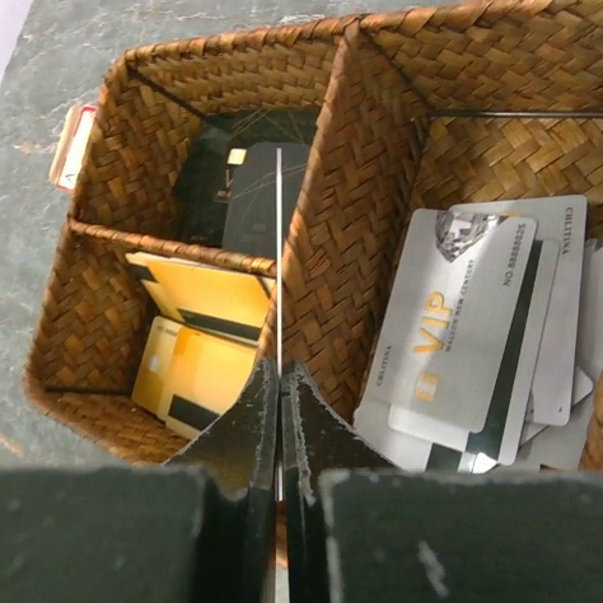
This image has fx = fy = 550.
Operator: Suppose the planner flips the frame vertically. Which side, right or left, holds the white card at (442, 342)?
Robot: right
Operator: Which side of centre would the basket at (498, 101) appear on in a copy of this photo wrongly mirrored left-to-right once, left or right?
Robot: left
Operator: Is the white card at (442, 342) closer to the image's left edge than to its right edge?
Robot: no
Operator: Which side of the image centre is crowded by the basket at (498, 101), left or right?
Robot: right
